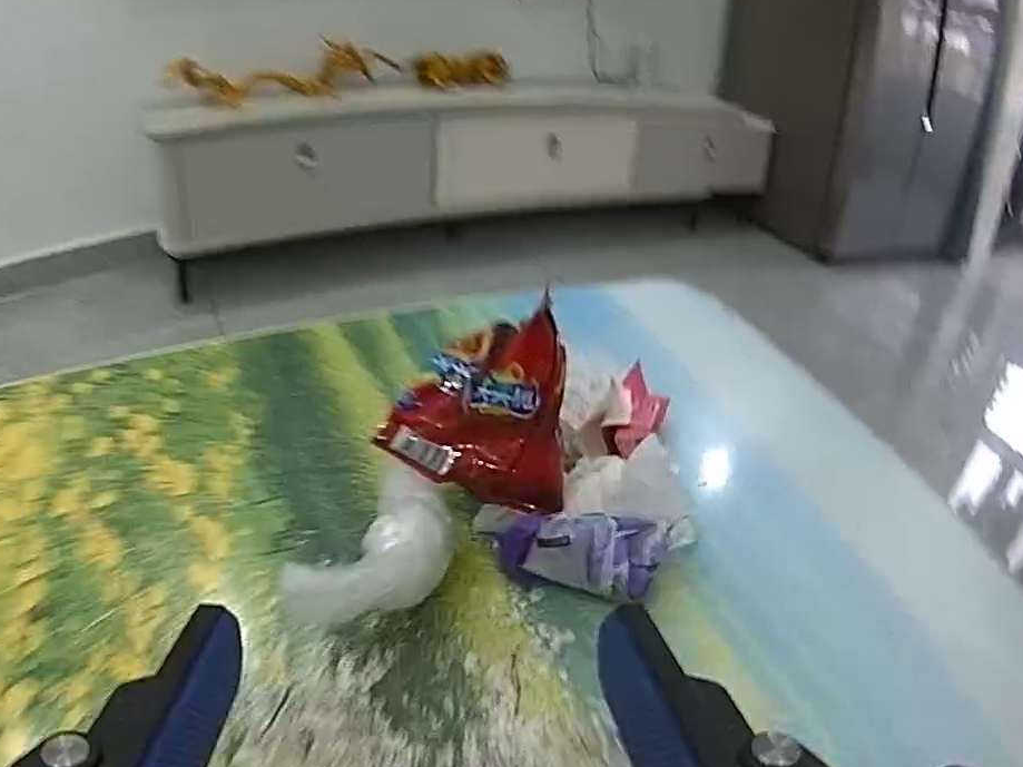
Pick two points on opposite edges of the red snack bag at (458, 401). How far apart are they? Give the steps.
True size ≈ 6.6 cm
Edges: (396, 400), (560, 404)
Size in the image = sqrt((560 - 396)^2 + (404 - 400)^2) = 164 px
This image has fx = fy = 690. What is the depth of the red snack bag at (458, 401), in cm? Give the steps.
Distance from the camera = focal length * true size / size in the image = 690 * 6.6 / 164 = 27.8 cm
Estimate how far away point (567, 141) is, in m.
1.62
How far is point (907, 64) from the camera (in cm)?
145.7
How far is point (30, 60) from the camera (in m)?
1.24
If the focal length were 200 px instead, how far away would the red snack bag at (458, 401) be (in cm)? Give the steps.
Distance from the camera = focal length * true size / size in the image = 200 * 6.6 / 164 = 8.0 cm
